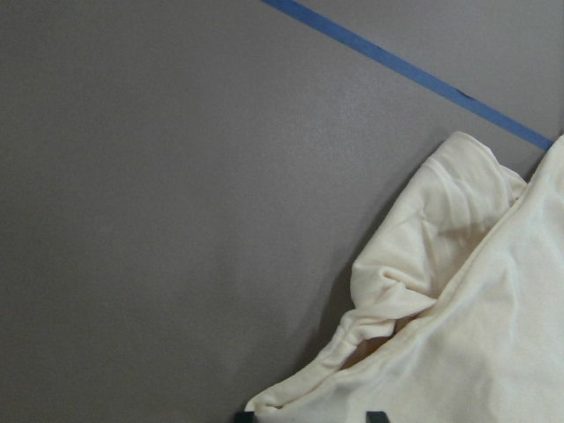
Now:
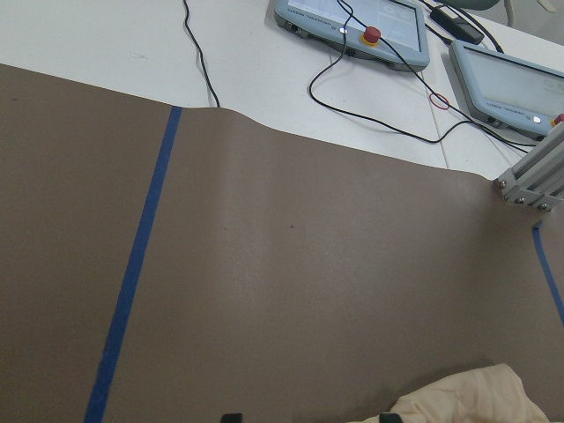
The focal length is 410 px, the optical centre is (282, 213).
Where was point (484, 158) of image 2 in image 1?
out of view
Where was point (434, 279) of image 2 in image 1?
out of view
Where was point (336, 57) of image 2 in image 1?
out of view
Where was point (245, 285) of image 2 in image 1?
out of view
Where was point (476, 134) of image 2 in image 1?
out of view
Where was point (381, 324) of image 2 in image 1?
out of view
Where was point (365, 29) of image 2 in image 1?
out of view
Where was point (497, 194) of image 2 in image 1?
out of view
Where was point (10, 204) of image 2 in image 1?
out of view
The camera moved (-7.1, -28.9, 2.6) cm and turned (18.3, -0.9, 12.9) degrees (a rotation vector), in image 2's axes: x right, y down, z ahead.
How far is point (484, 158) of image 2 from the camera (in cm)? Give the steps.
In image 1: out of view, so can't triangulate
Depth by eye ≈ 69.2 cm
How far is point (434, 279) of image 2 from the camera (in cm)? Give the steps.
In image 1: out of view, so can't triangulate
Depth by eye ≈ 37.6 cm
